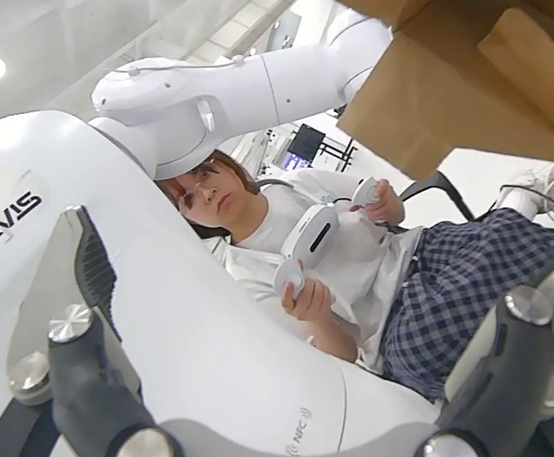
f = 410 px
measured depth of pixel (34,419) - 80 mm
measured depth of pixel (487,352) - 74 mm
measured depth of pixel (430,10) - 134 mm
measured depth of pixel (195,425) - 68 mm
